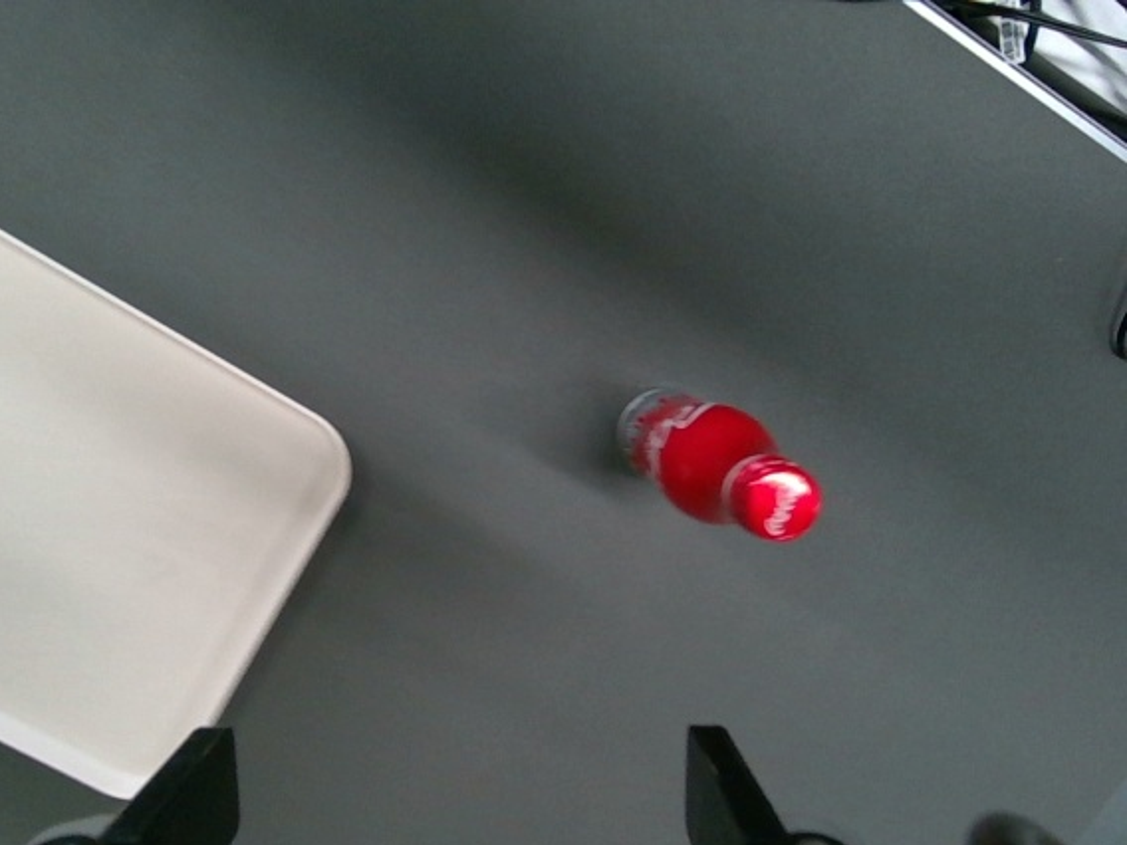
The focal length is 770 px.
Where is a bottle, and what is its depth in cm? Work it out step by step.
Pixel: (715, 461)
Opposite edges: (680, 509), (757, 423)
Span in the image = √((757 − 680)² + (509 − 423)²) = 115 px
True span ≈ 4.5 cm
Distance from the camera = focal length × true span ÷ span in the image = 770 × 4.5 ÷ 115 = 30.1 cm
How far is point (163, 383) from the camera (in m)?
0.41
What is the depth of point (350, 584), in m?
0.43
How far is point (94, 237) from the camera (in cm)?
40.1
